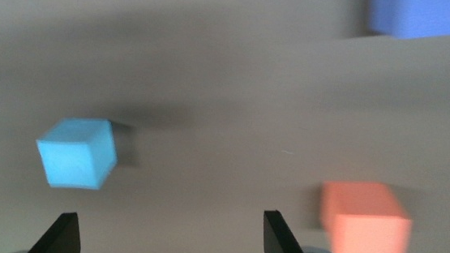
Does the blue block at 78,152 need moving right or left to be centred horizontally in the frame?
right
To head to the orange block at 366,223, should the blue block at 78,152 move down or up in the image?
down
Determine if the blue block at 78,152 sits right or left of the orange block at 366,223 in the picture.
left
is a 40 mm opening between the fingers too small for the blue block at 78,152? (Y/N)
Y
